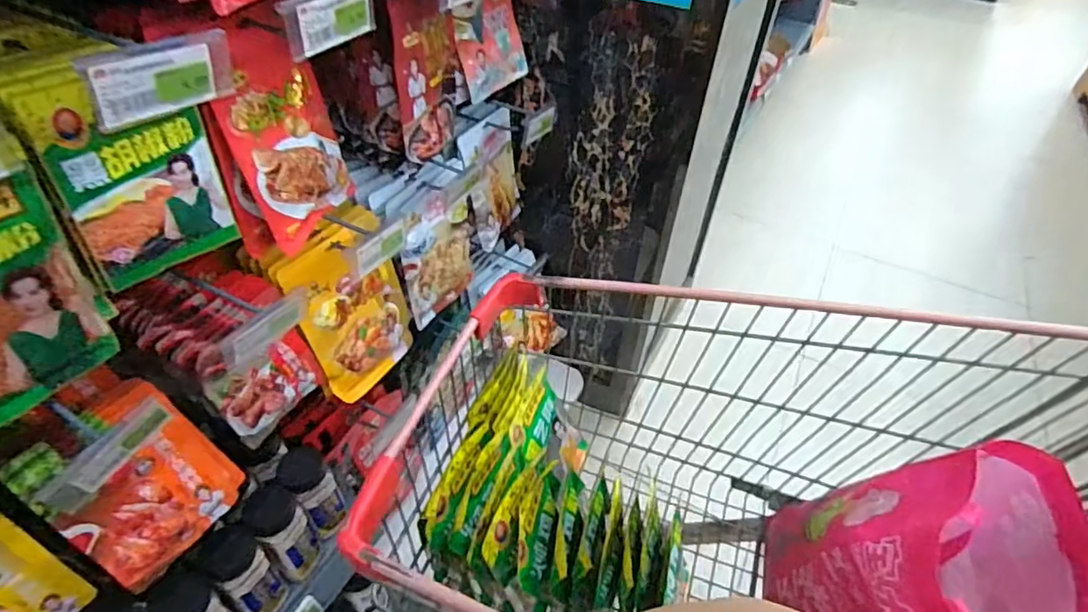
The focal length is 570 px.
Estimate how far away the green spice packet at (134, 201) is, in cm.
49.8
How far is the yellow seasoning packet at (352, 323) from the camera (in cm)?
77.5
